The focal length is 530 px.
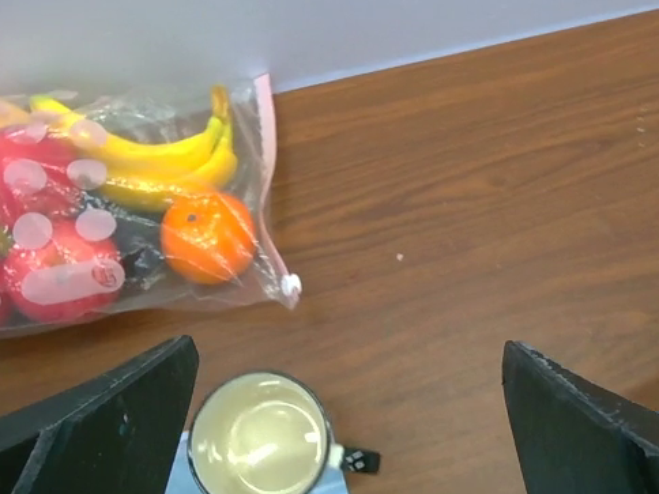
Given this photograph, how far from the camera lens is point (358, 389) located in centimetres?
42.8

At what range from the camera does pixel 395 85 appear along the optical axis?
1.802 ft

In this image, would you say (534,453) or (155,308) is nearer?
(534,453)

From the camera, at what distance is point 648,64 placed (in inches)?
21.49

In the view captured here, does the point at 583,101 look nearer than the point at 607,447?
No

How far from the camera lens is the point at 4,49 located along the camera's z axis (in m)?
0.443

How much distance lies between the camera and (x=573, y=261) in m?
0.462

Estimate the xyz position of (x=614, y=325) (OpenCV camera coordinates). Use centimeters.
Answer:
(24.7, 6.8, 43.7)

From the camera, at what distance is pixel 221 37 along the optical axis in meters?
0.481

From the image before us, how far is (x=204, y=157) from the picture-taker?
1.527 ft

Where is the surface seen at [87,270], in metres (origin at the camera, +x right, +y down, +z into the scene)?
(-0.168, 0.017, 0.386)

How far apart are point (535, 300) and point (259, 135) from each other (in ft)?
0.962

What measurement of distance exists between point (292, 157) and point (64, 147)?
0.638 ft

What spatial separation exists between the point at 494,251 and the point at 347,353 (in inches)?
6.36

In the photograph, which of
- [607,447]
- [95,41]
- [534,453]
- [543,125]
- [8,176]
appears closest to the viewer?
[607,447]

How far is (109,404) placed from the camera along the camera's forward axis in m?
0.102

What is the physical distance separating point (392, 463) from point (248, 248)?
0.663 ft

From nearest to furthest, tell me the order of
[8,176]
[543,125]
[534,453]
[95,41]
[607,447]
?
[607,447] < [534,453] < [8,176] < [95,41] < [543,125]

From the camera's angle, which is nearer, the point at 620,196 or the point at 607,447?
the point at 607,447

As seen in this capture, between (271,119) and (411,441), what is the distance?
31.4 centimetres

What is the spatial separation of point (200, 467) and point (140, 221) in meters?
0.185

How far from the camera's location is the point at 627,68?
0.545 metres

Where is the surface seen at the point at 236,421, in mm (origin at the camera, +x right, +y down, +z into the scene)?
(-62, 116, 356)
